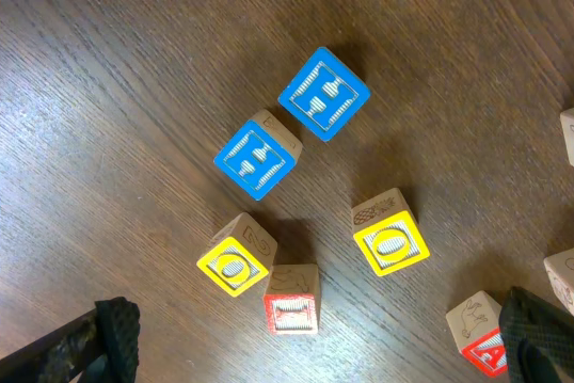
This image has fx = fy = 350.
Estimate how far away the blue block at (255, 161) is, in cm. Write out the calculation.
True size: about 3.0 cm
Endpoints: (231, 140), (278, 181)
Apparent size = sqrt((278 - 231)^2 + (181 - 140)^2) = 62 px
Depth = focal length * true size / apparent size = 350 * 3.0 / 62 = 16.9 cm
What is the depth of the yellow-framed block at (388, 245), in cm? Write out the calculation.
True size: about 3.0 cm
Endpoints: (366, 257), (419, 231)
Apparent size = sqrt((419 - 366)^2 + (257 - 231)^2) = 59 px
Depth = focal length * true size / apparent size = 350 * 3.0 / 59 = 17.8 cm
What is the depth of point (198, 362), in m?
0.27
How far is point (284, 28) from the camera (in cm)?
17.1
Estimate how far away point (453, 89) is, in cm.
17.4
